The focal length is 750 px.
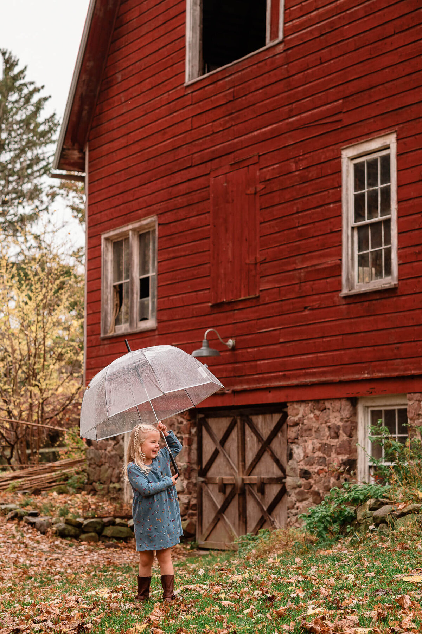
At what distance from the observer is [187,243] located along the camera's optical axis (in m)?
12.9

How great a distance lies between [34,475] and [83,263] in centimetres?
1267

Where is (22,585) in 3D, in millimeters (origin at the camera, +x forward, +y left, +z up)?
(8633, 2171, -3088)

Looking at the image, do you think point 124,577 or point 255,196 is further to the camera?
point 255,196

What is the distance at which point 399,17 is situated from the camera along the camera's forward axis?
9.71 metres

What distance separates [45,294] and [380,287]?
1252 cm

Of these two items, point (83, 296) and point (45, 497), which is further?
point (83, 296)

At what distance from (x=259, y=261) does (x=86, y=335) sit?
201 inches

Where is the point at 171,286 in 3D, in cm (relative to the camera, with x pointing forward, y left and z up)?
(1317, 70, 53)

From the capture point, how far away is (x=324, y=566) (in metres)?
7.01

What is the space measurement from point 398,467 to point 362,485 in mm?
598

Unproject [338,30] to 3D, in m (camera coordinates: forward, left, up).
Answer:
(10.54, -1.79, 4.04)

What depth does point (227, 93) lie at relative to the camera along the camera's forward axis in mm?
12305

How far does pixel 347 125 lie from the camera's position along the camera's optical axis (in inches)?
405

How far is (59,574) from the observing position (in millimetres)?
9469

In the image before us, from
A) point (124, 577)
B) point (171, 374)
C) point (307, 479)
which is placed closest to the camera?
point (171, 374)

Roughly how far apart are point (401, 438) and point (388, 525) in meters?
1.61

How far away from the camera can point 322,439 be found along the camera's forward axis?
34.0 ft

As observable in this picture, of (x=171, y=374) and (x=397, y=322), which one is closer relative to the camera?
(x=171, y=374)

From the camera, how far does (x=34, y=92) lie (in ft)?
117

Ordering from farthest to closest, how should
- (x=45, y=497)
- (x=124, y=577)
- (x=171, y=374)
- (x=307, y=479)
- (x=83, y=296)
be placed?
(x=83, y=296), (x=45, y=497), (x=307, y=479), (x=124, y=577), (x=171, y=374)

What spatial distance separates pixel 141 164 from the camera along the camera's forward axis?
1410 centimetres

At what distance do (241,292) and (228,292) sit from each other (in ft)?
1.03
